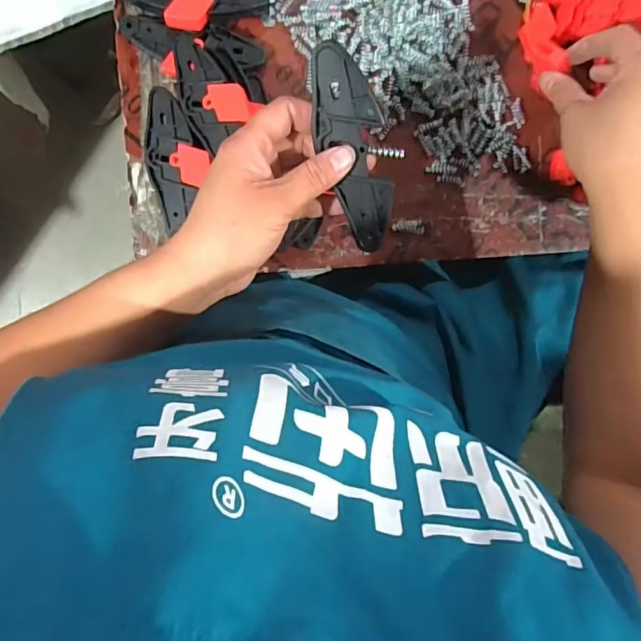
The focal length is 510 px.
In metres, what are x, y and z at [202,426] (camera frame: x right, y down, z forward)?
(-0.043, 0.037, 0.184)

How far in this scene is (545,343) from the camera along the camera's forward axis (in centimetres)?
46.8

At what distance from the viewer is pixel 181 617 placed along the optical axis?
13.6 cm

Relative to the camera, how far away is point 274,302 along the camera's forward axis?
389mm

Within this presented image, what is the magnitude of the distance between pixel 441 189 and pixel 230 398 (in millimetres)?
346

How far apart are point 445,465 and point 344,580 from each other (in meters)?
0.077

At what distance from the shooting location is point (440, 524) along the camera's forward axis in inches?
8.26

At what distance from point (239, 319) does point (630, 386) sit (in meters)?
0.267

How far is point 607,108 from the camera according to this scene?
13.85 inches

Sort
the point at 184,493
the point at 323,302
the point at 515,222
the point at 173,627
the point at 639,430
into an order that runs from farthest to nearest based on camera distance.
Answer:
the point at 515,222, the point at 323,302, the point at 639,430, the point at 184,493, the point at 173,627

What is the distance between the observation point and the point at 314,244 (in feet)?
1.524

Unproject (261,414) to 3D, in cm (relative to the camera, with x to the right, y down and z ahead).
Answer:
(-2.4, 3.6, 20.0)

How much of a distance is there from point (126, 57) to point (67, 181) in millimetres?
790

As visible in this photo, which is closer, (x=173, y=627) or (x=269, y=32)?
(x=173, y=627)

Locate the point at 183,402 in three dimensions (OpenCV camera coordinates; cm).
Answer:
(-5.1, 3.0, 19.0)

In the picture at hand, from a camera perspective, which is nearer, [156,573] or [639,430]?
[156,573]

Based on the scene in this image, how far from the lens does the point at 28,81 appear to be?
998mm

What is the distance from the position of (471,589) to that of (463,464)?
0.191 feet

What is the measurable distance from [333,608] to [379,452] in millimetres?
69

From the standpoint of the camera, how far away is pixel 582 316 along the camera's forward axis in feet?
1.280

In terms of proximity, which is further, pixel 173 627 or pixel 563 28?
pixel 563 28

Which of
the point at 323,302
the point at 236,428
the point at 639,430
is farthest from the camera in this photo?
the point at 323,302

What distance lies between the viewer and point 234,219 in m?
0.275
